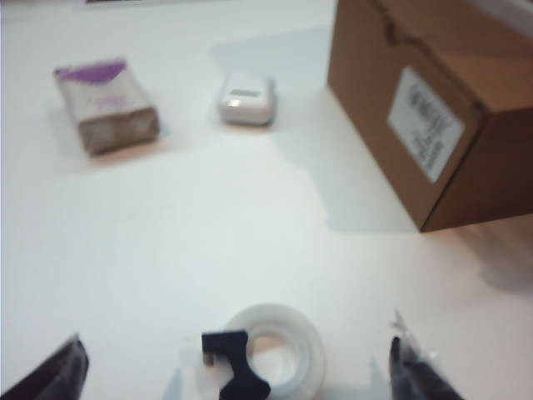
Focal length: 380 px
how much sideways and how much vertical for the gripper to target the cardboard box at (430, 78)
Needs 91 mm right and 38 mm up to point at the cardboard box at (430, 78).
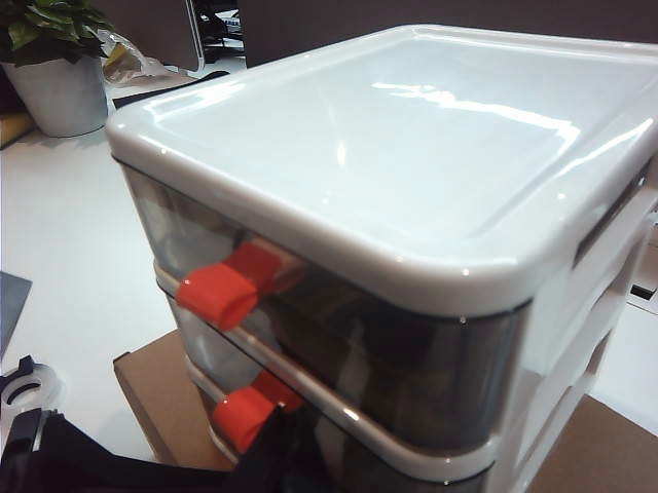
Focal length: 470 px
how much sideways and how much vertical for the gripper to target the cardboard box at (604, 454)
Needs 126 mm right and 104 mm down to point at the cardboard box at (604, 454).
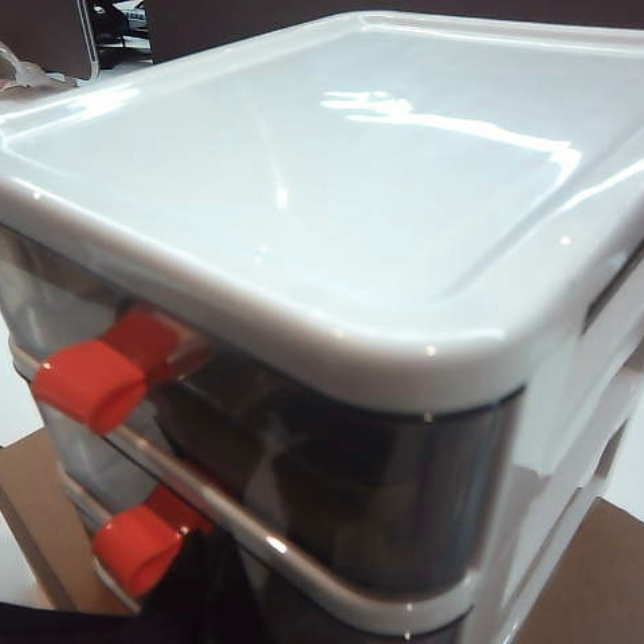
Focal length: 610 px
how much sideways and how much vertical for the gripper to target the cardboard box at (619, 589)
Needs 123 mm right and 101 mm down to point at the cardboard box at (619, 589).
